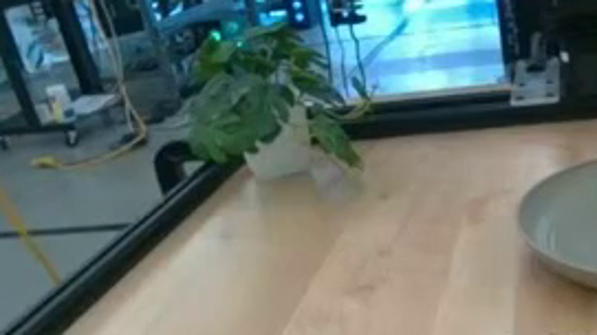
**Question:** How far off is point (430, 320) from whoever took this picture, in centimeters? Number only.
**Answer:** 40.6

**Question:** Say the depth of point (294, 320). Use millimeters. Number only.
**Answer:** 445

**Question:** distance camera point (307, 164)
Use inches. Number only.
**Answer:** 26.4

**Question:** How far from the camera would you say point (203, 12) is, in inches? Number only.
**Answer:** 156.5

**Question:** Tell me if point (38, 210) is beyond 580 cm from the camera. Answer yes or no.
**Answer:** No.

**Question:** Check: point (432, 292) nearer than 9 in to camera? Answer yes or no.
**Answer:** No.

